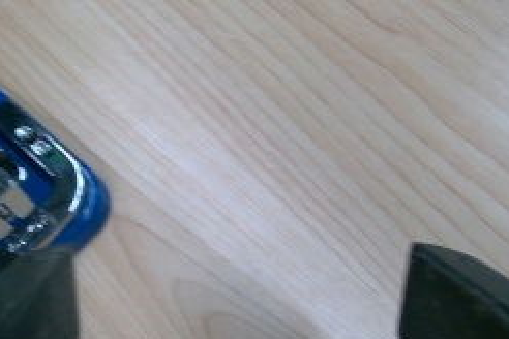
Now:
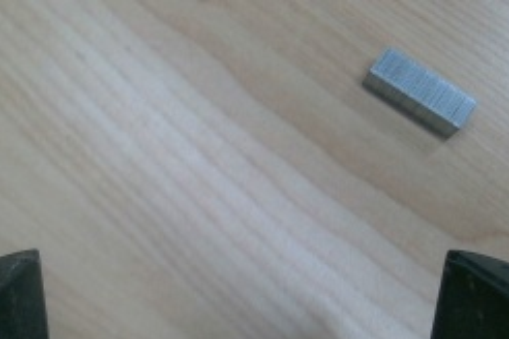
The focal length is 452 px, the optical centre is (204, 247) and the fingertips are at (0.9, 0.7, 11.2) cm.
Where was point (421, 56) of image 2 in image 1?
out of view
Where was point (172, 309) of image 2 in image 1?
[380, 327]
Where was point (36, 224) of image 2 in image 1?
[241, 234]
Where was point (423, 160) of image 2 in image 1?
out of view
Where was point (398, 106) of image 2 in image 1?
out of view
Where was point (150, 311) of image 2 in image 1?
[360, 328]
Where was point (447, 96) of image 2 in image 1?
out of view
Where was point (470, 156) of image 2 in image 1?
out of view
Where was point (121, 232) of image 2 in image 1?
[327, 249]
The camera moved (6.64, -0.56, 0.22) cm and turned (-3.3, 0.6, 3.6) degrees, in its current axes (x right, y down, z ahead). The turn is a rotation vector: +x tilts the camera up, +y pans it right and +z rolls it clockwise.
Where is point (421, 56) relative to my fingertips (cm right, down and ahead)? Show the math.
Same point in image 1: out of view, so can't triangulate
Depth ≈ 16.2 cm
Right of the camera = (x - centre x) * depth / focal length = (421 - 204) * 16.2 / 452 = 7.8 cm
Down from the camera = (y - centre y) * depth / focal length = (56 - 247) * 16.2 / 452 = -6.8 cm
From the fingertips = (right, down, depth) - fingertips = (7.8, -6.8, 16.2) - (0.9, 0.7, 11.2) = (6.9, -7.5, 5.0) cm
Would the fingertips close on that exact spot? no
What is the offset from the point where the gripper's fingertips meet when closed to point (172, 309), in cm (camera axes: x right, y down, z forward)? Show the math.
Same point in image 1: (380, 327)
Lens distortion: small
With the camera's turn undone = (380, 327) rotated by (3.3, -0.6, -3.6) degrees = (377, 289)
Shift in x = 377 - 172 = 205 px
Pixels from centre = 377 - 204 = 173 px
Depth = (focal length * move right - pixels from centre * move ahead) / shift = (452 * 6.64 - 173 * 0.22) / 205 = (3001.28 - 38.06) / 205 = 2963.22 / 205 = 14.5 cm
Right of the camera = (x - centre x) * depth / focal length = (172 - 204) * 14.5 / 452 = -1.0 cm
Down from the camera = (y - centre y) * depth / focal length = (309 - 247) * 14.5 / 452 = 2.0 cm
From the fingertips = (right, down, depth) - fingertips = (-1.0, 2.0, 14.5) - (0.9, 0.7, 11.2) = (-1.9, 1.3, 3.3) cm
Would the fingertips close on that exact spot? no
